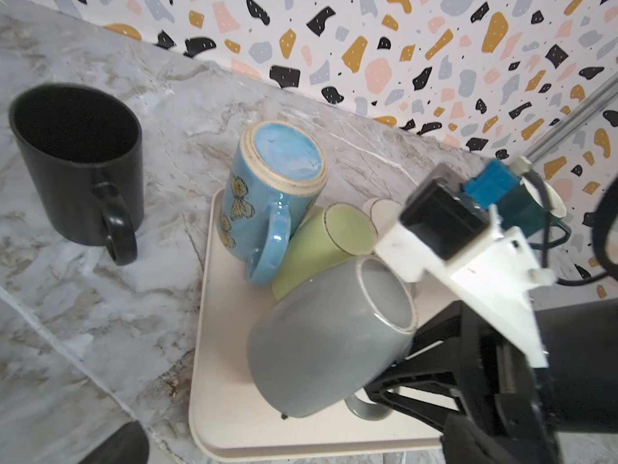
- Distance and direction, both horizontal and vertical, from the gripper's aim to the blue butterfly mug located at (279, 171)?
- 1.4 cm to the left; 4.0 cm up
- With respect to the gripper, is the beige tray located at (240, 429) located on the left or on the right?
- Left
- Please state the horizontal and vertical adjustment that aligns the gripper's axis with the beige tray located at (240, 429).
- 4.6 cm to the left; 13.7 cm down
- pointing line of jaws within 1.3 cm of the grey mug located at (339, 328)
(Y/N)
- N
